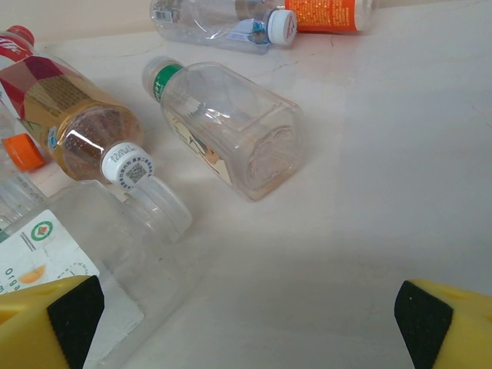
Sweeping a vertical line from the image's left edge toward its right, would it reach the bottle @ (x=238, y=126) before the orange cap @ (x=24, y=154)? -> no
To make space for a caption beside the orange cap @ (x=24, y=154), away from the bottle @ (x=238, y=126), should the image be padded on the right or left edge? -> left
